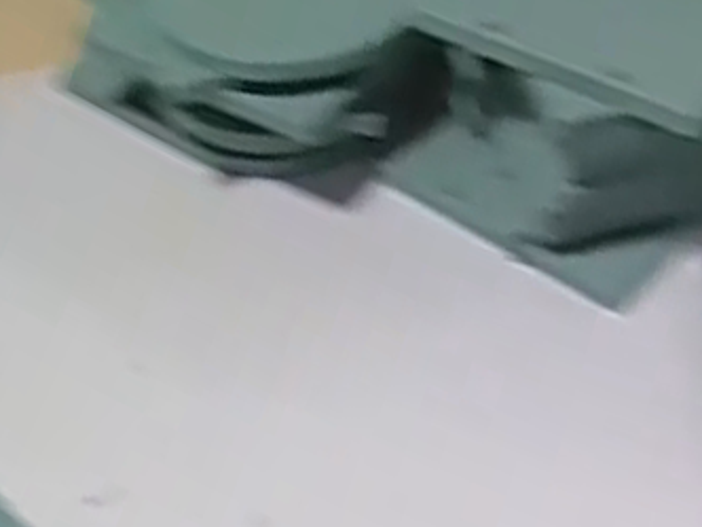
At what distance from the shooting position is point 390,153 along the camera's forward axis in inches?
29.20

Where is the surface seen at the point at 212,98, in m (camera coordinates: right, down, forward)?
(-0.066, -0.079, 0.676)

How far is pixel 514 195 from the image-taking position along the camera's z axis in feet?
2.277

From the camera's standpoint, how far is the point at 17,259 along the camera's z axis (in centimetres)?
86.6

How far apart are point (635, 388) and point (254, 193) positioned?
225 millimetres

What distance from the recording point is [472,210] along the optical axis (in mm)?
707

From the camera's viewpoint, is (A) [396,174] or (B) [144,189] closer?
(A) [396,174]

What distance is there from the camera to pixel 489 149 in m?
0.714

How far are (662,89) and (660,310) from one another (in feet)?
0.405

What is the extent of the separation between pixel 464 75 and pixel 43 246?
11.83 inches

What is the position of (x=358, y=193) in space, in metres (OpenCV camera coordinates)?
(0.004, -0.036, 0.733)

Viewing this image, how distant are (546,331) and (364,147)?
0.487 feet

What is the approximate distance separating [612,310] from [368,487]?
15.5 cm

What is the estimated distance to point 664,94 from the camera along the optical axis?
58.7 cm

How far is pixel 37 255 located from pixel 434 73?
0.286 m

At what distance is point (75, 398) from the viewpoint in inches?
36.73

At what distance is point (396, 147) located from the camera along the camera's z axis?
2.434 ft

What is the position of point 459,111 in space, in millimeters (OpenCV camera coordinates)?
(57, -80, 736)

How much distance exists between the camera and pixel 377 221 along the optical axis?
28.30 inches
